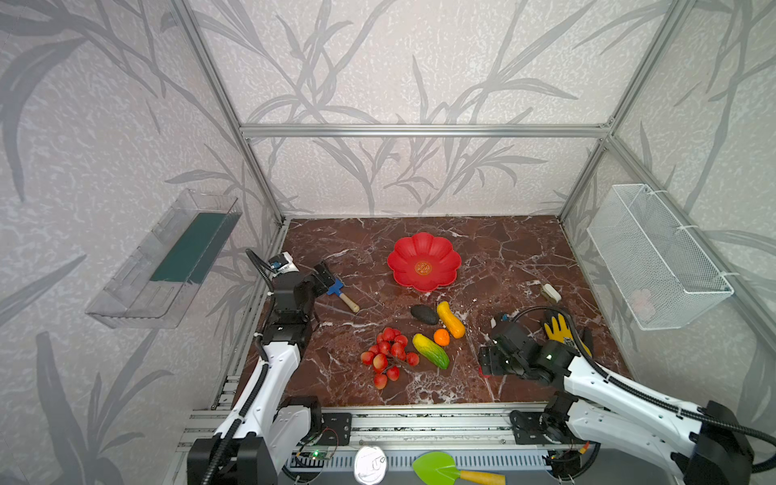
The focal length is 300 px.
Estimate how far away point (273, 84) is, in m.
0.868
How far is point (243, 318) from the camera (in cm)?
100.7
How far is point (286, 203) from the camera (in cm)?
122.0
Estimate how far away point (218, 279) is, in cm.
89.9
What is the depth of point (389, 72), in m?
0.854
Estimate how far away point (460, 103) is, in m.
0.926
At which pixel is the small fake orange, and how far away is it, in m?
(441, 336), 0.875 m
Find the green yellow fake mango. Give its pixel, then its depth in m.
(432, 351), 0.845 m
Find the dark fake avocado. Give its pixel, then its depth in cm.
(429, 316), 91.1 cm
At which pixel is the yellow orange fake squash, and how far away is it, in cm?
(457, 327), 90.0 cm
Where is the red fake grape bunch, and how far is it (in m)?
(386, 357), 0.815 m
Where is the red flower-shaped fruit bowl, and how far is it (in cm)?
(424, 262), 110.4 cm
